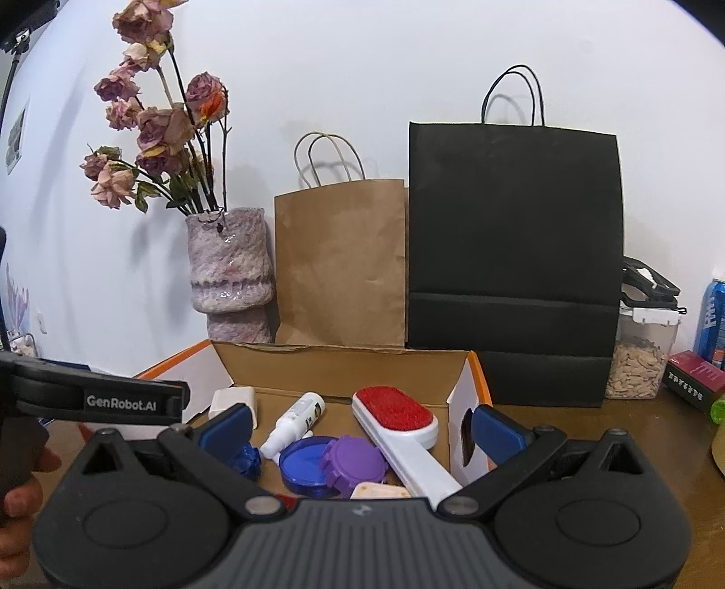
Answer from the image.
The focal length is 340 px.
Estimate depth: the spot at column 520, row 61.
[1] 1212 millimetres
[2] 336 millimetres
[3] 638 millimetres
2
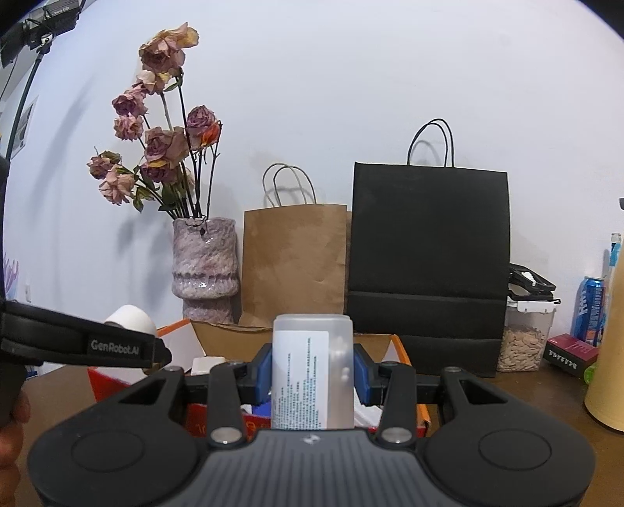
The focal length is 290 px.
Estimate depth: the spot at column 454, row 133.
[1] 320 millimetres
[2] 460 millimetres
2
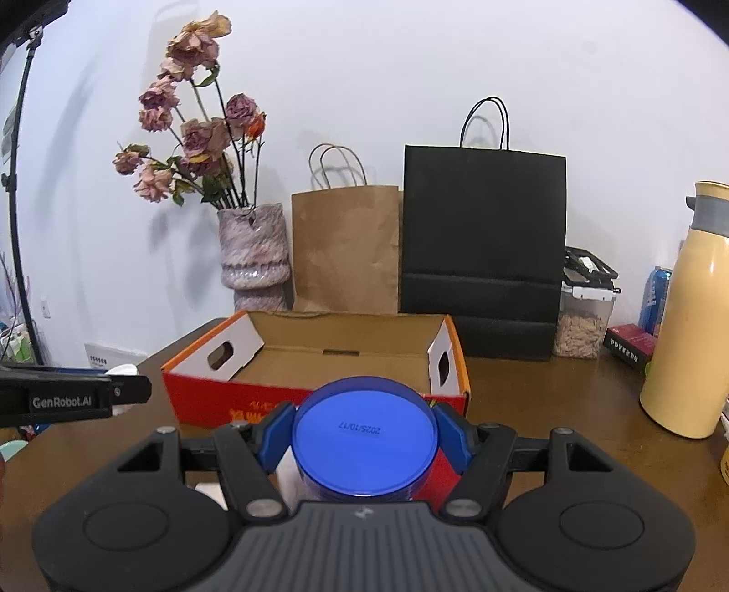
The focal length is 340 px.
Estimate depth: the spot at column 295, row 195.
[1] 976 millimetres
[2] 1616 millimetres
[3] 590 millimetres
3
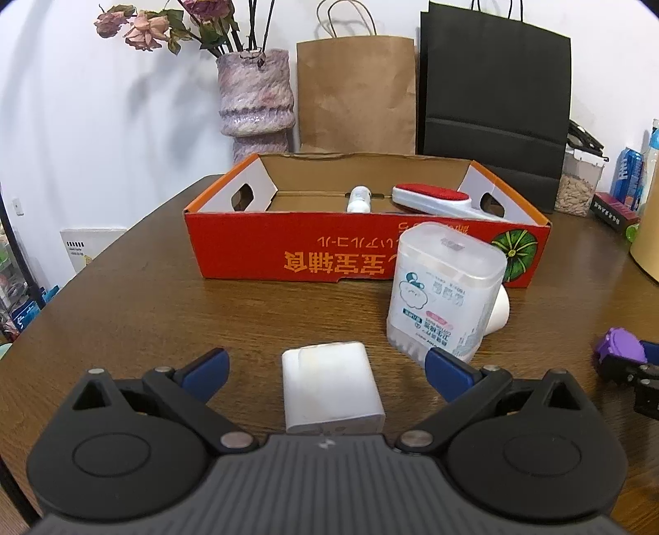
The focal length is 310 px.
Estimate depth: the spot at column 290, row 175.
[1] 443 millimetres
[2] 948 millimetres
1
